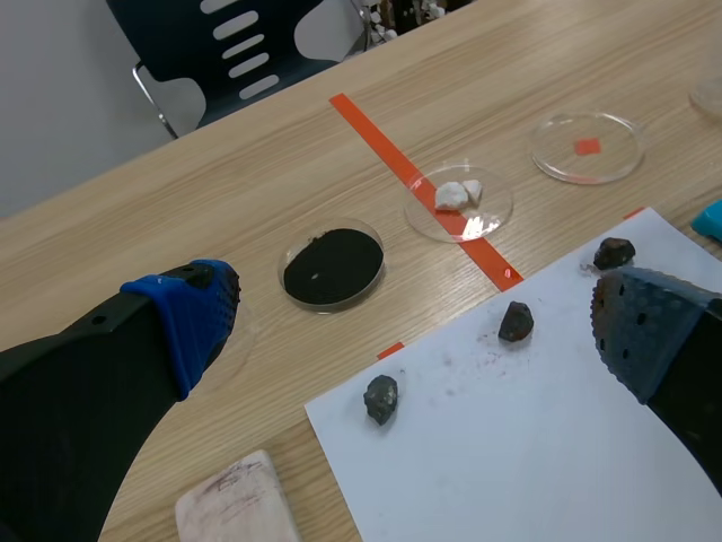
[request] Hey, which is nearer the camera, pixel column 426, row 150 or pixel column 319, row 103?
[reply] pixel column 426, row 150
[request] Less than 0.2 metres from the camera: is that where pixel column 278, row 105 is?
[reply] nope
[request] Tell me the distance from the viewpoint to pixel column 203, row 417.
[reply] ~0.308 metres
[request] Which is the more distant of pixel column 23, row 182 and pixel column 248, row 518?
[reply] pixel column 23, row 182
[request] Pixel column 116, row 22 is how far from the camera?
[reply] ~0.956 metres
